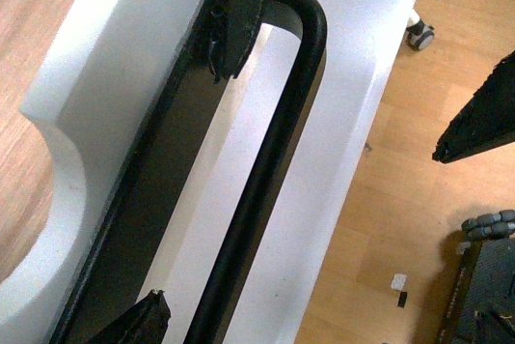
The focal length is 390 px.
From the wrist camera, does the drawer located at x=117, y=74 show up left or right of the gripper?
left
